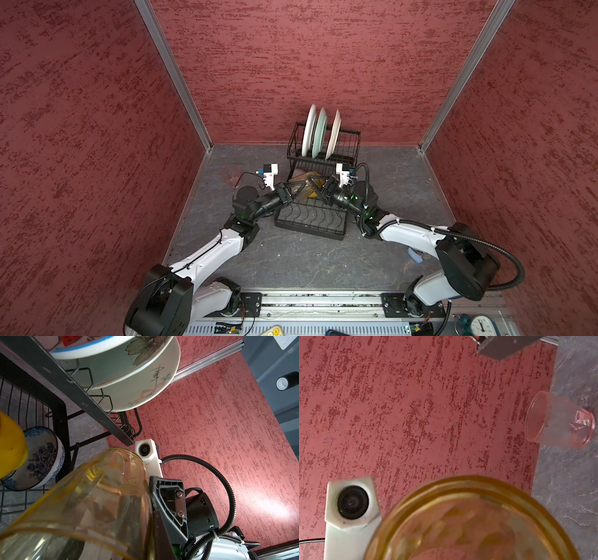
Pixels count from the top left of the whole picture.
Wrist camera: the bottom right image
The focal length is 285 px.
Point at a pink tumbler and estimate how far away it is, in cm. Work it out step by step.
Pixel: (560, 421)
Edge pixels: (526, 412), (594, 433)
Size in the image = sqrt((594 - 526)**2 + (433 - 412)**2) = 71 px
Real size ~ 11.5 cm
Depth = focal length * real size / size in the image = 285 * 11.5 / 71 = 46.2 cm
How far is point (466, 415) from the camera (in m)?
0.69
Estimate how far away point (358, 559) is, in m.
0.19
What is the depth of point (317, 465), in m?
0.63
